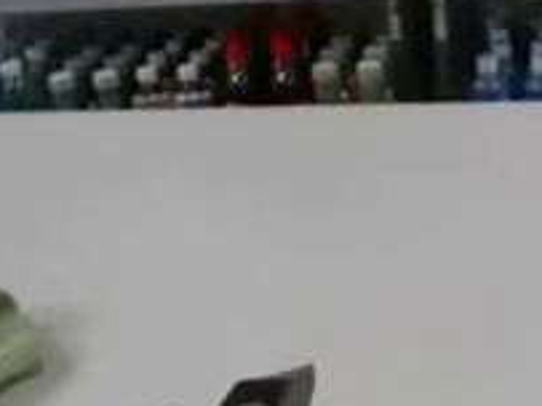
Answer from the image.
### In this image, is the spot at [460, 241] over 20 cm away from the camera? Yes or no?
Yes

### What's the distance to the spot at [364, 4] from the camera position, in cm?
154.1 cm

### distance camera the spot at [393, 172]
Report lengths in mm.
519 mm

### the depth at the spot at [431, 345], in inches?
14.9 in

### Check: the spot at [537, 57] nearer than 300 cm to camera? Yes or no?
Yes

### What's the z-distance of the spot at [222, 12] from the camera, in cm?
165.7 cm

